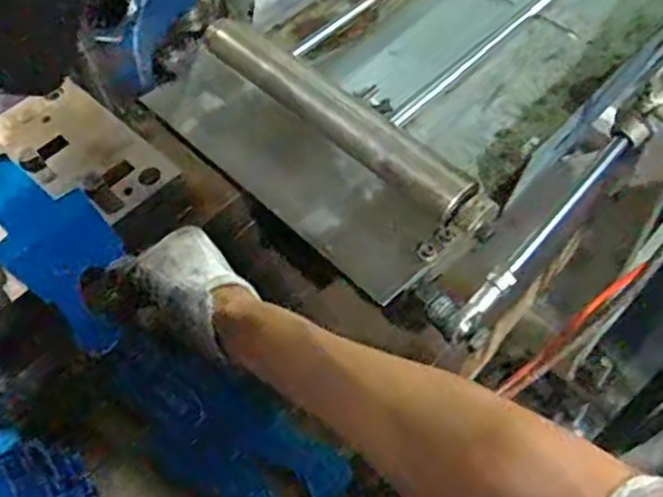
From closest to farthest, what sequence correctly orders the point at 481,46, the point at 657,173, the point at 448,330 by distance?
the point at 448,330 → the point at 481,46 → the point at 657,173

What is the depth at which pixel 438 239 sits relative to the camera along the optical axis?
50.6 cm

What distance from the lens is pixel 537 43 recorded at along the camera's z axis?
641mm

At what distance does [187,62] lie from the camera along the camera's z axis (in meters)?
0.614

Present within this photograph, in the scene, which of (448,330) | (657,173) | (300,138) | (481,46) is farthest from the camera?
(657,173)

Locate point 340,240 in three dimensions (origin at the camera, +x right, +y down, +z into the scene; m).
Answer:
(0.006, -0.008, 0.503)

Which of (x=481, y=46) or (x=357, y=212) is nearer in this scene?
(x=357, y=212)

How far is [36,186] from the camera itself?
0.510 m

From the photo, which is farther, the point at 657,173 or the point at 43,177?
the point at 657,173

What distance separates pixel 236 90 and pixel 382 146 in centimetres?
13.9

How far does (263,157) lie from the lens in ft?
1.799

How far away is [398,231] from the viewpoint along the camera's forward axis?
0.510 metres

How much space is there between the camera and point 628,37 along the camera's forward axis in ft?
2.130

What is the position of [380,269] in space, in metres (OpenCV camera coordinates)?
(0.035, 0.013, 0.495)

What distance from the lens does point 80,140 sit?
0.532 metres

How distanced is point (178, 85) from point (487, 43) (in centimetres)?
29.5

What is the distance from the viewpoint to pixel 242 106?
0.584 m

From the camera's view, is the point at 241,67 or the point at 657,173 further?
the point at 657,173

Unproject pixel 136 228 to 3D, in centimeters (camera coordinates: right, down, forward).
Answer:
(-13.8, -1.6, 48.9)

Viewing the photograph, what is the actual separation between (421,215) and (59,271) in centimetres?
25.9

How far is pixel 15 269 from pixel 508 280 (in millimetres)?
338

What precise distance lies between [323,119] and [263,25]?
0.158 metres

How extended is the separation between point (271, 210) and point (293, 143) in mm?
72
